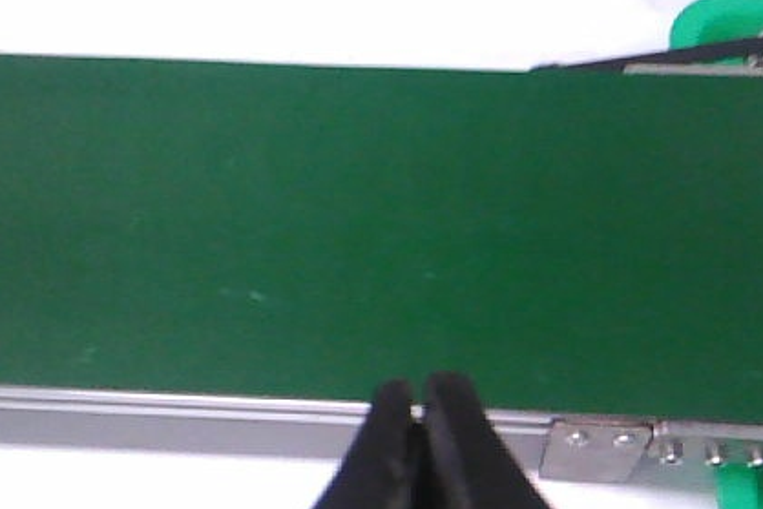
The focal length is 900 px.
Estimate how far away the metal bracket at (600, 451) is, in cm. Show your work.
True span ≈ 3.5 cm
Opposite edges: (545, 449), (645, 453)
Apparent span = sqrt((645 - 545)^2 + (453 - 449)^2) = 100 px
Depth = focal length * true span / apparent span = 900 * 3.5 / 100 = 31.5 cm
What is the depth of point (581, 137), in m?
0.36
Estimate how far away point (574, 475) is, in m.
0.34
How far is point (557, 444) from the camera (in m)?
0.32
